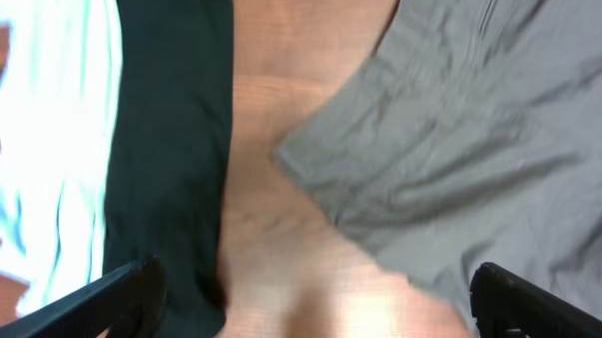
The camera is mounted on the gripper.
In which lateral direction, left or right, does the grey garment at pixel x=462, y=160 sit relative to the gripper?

right

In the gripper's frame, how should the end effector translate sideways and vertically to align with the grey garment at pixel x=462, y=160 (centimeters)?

16.8 to the right; 9.8 down

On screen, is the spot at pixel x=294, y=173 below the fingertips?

no

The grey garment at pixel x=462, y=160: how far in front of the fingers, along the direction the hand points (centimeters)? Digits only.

27.4

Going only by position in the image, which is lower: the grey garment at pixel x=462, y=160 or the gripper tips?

the gripper tips

